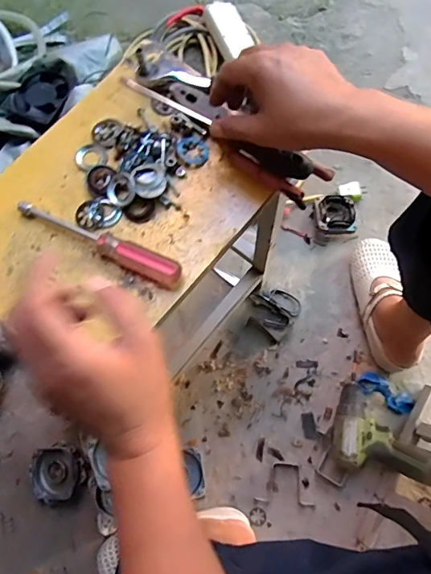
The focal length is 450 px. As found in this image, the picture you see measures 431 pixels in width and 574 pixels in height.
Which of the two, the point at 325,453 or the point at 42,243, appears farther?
the point at 325,453

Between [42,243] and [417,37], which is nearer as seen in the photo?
[42,243]

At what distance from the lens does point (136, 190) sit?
439 millimetres

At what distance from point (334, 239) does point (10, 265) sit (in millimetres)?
654

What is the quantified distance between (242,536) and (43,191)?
0.574 metres

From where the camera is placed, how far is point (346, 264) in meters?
0.893

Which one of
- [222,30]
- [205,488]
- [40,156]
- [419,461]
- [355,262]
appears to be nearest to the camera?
[40,156]

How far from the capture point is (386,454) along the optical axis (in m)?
0.727

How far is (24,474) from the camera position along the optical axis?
0.801m

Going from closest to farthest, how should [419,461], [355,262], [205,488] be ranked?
[419,461] → [205,488] → [355,262]

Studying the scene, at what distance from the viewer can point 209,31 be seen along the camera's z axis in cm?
100.1

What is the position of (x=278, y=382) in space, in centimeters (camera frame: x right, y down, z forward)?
(11.6, 17.5, 82.3)

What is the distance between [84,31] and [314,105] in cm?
96.2

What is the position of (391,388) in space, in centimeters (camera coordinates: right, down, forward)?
(32.0, 18.5, 81.5)

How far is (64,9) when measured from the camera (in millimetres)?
1114

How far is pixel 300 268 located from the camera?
90.0cm

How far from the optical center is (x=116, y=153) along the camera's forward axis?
465 mm

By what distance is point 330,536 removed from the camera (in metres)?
0.739

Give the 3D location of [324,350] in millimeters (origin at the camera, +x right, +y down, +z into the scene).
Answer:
(205, 119, 839)

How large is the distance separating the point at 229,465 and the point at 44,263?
0.534m

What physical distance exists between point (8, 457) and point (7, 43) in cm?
89.4

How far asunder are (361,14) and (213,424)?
979 millimetres

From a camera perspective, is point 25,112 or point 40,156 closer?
point 40,156
